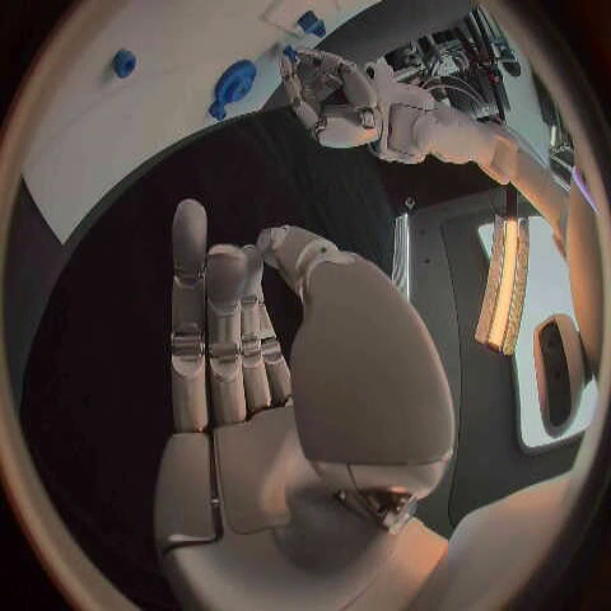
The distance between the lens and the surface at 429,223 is 6.2 ft.
